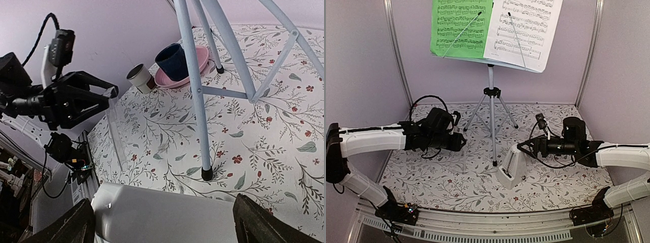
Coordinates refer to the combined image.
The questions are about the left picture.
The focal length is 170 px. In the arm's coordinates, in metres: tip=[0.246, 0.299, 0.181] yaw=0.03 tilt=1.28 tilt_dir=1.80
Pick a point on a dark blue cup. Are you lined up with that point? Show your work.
Dark blue cup: at (173, 61)
Where the gripper would land if lowered straight down: (187, 216)
Gap right in the picture: about -0.032 m
Gap up in the picture: about 0.403 m
Picture right, in the arm's axes = (cos(yaw), sin(yaw)) = (cos(0.03), sin(0.03)) = (1.000, 0.030)
Picture up, in the arm's axes = (-sin(yaw), cos(yaw)) = (-0.030, 1.000)
Move = gap right * picture right + gap up * picture up = -0.032 * (1.000, 0.030) + 0.403 * (-0.030, 1.000) = (-0.044, 0.402) m
Goal = tip + move = (0.246, 0.299) + (-0.044, 0.402) = (0.202, 0.701) m
Length of the move = sqrt((-0.044)^2 + 0.402^2) = 0.404 m
Lined up (within 0.02 m)? 0.404 >= 0.02, so no
